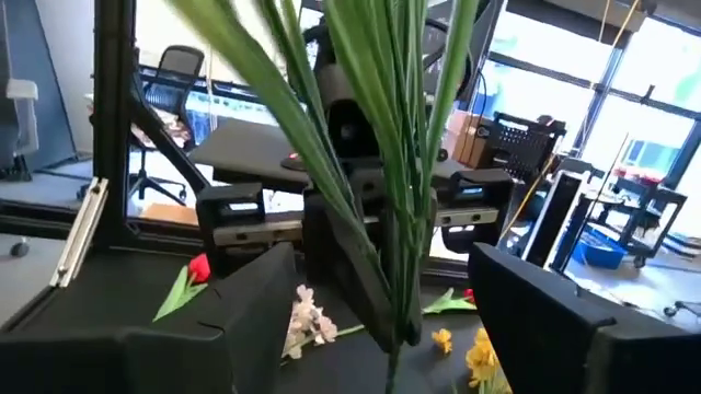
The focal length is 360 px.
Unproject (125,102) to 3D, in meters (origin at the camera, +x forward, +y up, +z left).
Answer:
(0.494, 0.135, 0.324)

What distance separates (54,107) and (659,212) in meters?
5.621

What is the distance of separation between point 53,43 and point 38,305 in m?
3.216

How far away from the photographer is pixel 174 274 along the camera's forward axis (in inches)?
20.51

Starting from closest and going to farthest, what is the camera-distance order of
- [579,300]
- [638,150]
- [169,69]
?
[579,300] < [169,69] < [638,150]

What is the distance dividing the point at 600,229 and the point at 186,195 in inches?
162.91

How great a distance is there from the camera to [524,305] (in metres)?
0.076

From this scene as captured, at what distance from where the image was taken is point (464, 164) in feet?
7.670

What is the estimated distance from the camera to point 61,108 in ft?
9.220

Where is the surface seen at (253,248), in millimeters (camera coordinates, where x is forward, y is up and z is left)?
(199, -28, 58)

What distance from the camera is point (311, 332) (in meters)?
0.447

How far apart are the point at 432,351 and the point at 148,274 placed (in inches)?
16.38

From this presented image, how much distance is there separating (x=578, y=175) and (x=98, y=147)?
253.2 centimetres

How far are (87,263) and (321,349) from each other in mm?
353

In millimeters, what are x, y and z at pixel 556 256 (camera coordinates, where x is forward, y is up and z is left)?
(3033, -492, -1703)

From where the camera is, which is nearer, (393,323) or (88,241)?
(393,323)

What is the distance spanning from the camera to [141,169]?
2503mm

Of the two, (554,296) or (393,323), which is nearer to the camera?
(554,296)

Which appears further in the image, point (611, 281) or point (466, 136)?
point (611, 281)

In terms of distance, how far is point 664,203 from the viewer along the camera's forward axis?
3.620 meters

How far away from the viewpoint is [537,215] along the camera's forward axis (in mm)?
2694

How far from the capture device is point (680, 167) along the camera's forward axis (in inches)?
155.59

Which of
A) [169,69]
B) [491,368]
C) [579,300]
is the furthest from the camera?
[169,69]
